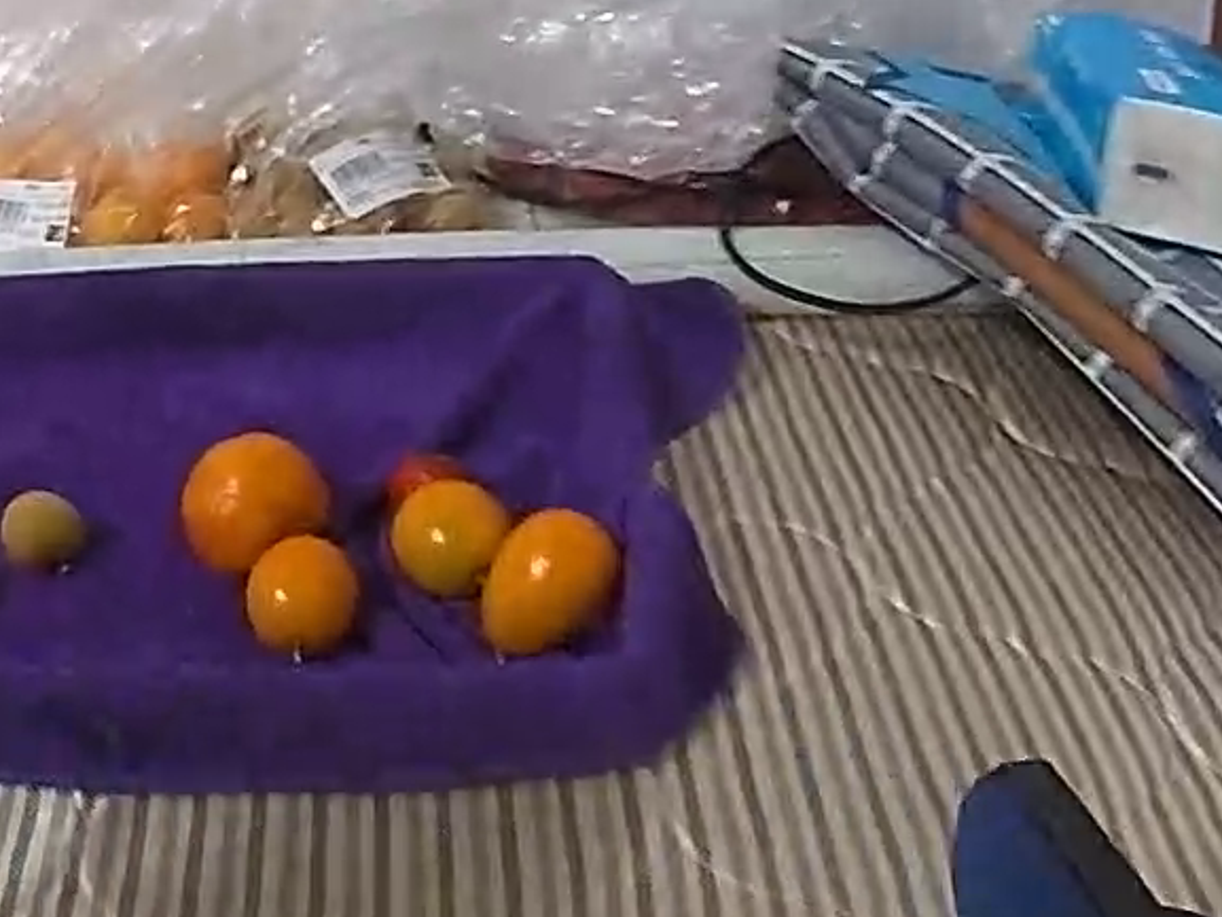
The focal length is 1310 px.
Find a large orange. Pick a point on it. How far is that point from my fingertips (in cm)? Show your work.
Where the fingertips would meet: at (450, 764), depth ≈ 12.9 cm
Large orange: at (257, 486), depth ≈ 37.5 cm
Ahead = object depth - fingertip depth = 37.5 - 12.9 = 24.6 cm
Right of the fingertips ≈ -5.4 cm
Down from the fingertips ≈ -1.3 cm
Straight-line distance = sqrt(ahead^2 + right^2 + down^2) = sqrt(24.6^2 + (-5.4)^2 + (-1.3)^2) = 25.2 cm
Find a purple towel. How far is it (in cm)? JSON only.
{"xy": [549, 382], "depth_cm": 44.1}
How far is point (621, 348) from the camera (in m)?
0.43
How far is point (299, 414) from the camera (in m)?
0.45
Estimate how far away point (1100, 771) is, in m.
0.31
